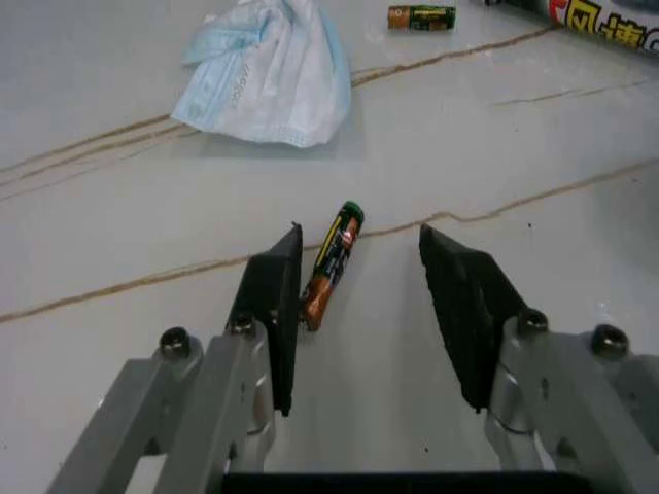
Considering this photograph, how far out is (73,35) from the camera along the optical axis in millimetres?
223

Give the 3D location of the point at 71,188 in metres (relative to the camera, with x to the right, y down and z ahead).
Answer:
(-0.122, -0.023, 0.158)

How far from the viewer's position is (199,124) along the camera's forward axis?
6.75 inches

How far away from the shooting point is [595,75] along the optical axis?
0.559 ft

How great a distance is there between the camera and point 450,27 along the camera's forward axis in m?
0.19

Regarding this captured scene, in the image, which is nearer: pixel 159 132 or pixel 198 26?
pixel 159 132

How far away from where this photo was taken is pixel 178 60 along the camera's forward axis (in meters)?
0.20

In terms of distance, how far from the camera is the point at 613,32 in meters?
0.18

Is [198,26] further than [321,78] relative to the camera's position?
Yes

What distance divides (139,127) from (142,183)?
1.19 inches

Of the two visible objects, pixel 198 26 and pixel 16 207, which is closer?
pixel 16 207

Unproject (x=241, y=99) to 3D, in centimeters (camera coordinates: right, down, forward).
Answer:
(-4.5, -6.1, 17.6)

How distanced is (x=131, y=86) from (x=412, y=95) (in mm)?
158

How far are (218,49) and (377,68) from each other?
3.73 inches

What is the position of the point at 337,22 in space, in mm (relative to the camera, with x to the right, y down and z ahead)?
(7, -108, 208)

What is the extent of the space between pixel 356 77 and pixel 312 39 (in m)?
0.03

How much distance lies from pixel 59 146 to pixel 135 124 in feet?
0.13

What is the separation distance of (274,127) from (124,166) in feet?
0.25

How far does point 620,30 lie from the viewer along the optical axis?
0.18 meters

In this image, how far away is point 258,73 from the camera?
18.3cm

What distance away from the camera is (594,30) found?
0.18 meters
